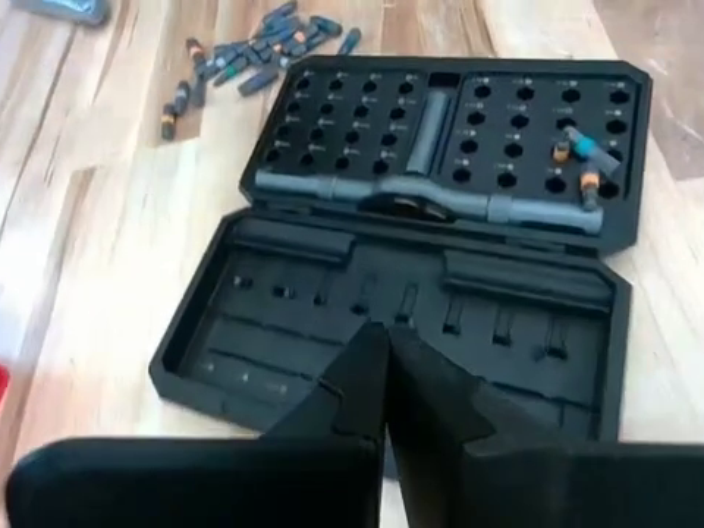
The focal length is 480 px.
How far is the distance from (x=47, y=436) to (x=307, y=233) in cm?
15.0

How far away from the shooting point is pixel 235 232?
0.223 metres

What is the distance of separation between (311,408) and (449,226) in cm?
14.0

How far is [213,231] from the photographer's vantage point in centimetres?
24.0

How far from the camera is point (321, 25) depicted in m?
0.292

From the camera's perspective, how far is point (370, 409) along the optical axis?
6.6 centimetres

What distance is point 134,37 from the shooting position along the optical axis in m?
0.343

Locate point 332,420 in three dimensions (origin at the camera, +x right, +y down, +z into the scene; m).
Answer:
(-0.003, 0.021, 0.062)

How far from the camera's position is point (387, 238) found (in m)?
0.200

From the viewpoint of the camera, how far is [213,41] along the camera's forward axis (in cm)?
31.7

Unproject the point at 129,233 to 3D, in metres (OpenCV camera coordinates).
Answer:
(-0.121, -0.016, 0.253)

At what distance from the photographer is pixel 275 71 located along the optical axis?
28.5 cm

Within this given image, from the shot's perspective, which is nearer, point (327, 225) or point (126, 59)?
point (327, 225)

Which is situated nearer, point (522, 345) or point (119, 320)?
point (522, 345)

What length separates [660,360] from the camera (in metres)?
0.169

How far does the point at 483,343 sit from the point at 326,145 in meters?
0.117

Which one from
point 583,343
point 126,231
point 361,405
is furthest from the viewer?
point 126,231

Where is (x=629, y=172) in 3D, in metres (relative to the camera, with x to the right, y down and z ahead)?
(0.107, -0.035, 0.188)

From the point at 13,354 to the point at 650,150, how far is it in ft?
1.035

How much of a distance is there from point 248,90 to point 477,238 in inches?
6.75

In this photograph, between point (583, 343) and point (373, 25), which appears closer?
point (583, 343)

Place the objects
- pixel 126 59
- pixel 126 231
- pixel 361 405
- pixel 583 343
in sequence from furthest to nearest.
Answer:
pixel 126 59, pixel 126 231, pixel 583 343, pixel 361 405

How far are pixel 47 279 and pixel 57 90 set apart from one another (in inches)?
6.51
